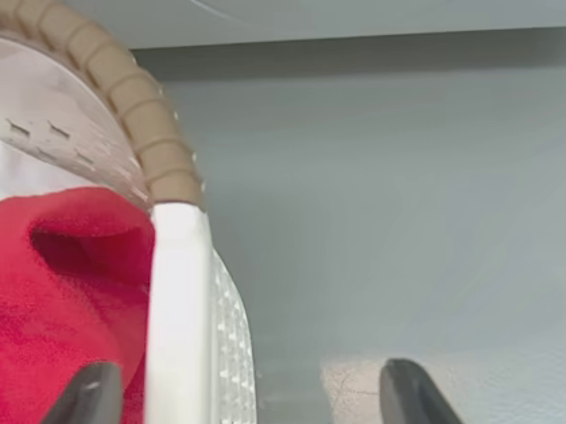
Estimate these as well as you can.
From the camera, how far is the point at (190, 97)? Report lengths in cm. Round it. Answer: 32 centimeters
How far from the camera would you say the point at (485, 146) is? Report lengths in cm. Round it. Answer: 29 centimeters
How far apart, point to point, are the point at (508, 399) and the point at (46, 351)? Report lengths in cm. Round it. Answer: 17 centimeters
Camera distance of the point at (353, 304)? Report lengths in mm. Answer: 273 millimeters
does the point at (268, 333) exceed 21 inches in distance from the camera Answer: no
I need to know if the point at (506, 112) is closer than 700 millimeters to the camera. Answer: yes
